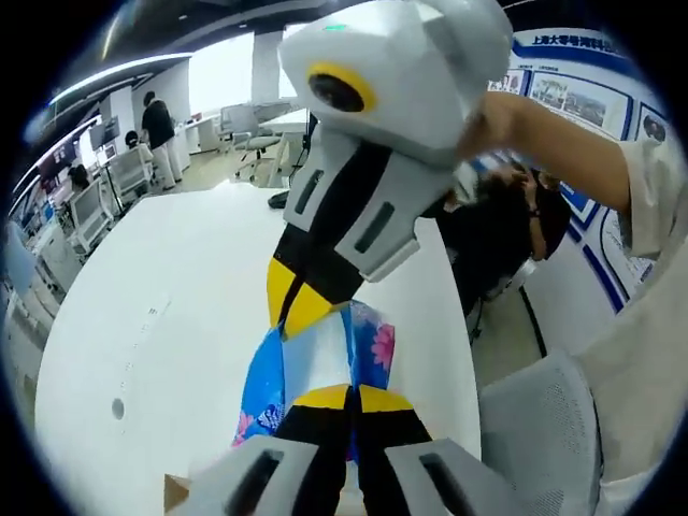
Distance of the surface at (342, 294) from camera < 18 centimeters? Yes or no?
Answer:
Yes
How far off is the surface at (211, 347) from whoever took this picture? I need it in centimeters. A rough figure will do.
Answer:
30 centimeters or so.
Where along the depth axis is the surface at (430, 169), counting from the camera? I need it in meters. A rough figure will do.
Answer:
It's 0.08 meters away.
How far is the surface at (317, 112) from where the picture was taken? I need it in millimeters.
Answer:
Around 78 millimeters.
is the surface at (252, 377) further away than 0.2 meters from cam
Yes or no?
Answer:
No
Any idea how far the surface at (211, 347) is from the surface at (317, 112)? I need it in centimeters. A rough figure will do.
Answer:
Just about 35 centimeters.
